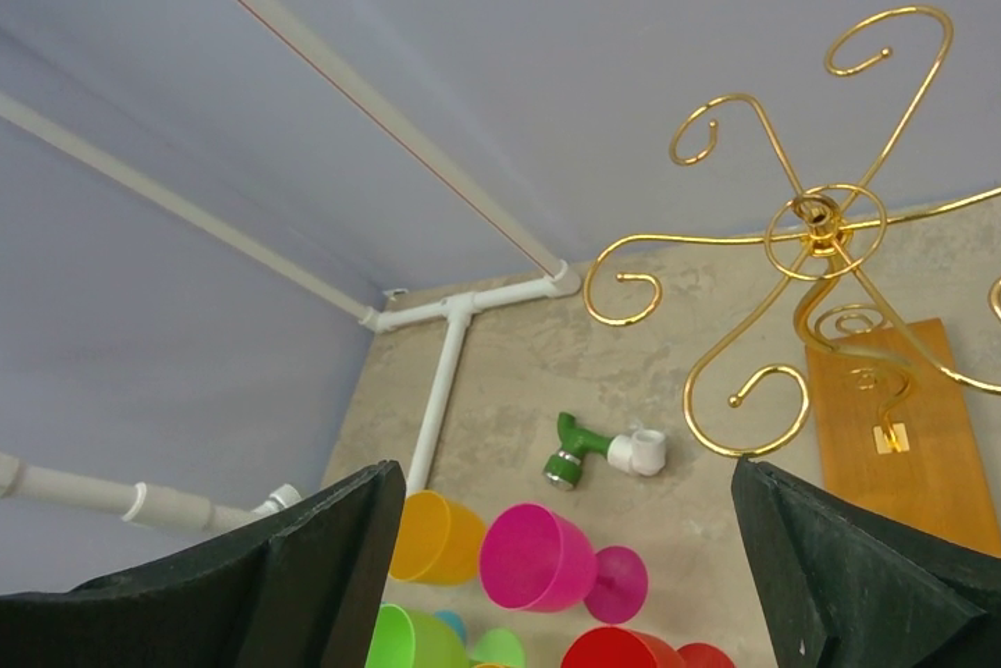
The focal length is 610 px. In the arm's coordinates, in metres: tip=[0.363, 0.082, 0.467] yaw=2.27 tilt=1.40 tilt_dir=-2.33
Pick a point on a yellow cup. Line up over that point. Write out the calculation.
Yellow cup: pixel (445, 542)
Going straight down, the gripper lands at: (871, 632)
Gap right in the image ≈ -0.315 m
Gap up in the image ≈ 0.078 m
Image right, in the arm's axes = (cos(yaw), sin(yaw)) = (cos(2.27), sin(2.27)) = (-0.644, 0.765)
Image up, in the arm's axes = (-sin(yaw), cos(yaw)) = (-0.765, -0.644)
Move = gap right × image right + gap up × image up = -0.315 × (-0.644, 0.765) + 0.078 × (-0.765, -0.644) = (0.143, -0.291) m
New position = tip + move = (0.363, 0.082) + (0.143, -0.291) = (0.506, -0.209) m
Distance to move = √(0.143² + (-0.291)²) = 0.324 m
Already lined up (within 0.02 m)? 0.324 ≥ 0.02, so no
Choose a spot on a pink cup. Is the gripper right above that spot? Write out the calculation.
Pink cup: pixel (538, 564)
Going straight down, the gripper lands at: (871, 632)
Gap right in the image ≈ -0.255 m
Gap up in the image ≈ 0.063 m
Image right, in the arm's axes = (cos(yaw), sin(yaw)) = (cos(2.27), sin(2.27)) = (-0.644, 0.765)
Image up, in the arm's axes = (-sin(yaw), cos(yaw)) = (-0.765, -0.644)
Move = gap right × image right + gap up × image up = -0.255 × (-0.644, 0.765) + 0.063 × (-0.765, -0.644) = (0.116, -0.236) m
New position = tip + move = (0.363, 0.082) + (0.116, -0.236) = (0.479, -0.154) m
Distance to move = √(0.116² + (-0.236)²) = 0.263 m
Lined up (within 0.02 m)? 0.263 ≥ 0.02, so no
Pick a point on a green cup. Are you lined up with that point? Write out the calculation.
Green cup: pixel (416, 640)
Going straight down, the gripper lands at: (871, 632)
Gap right in the image ≈ -0.331 m
Gap up in the image ≈ -0.002 m
Image right, in the arm's axes = (cos(yaw), sin(yaw)) = (cos(2.27), sin(2.27)) = (-0.644, 0.765)
Image up, in the arm's axes = (-sin(yaw), cos(yaw)) = (-0.765, -0.644)
Move = gap right × image right + gap up × image up = -0.331 × (-0.644, 0.765) + (-0.002) × (-0.765, -0.644) = (0.215, -0.252) m
New position = tip + move = (0.363, 0.082) + (0.215, -0.252) = (0.578, -0.170) m
Distance to move = √(0.215² + (-0.252)²) = 0.331 m
Lined up (within 0.02 m)? 0.331 ≥ 0.02, so no
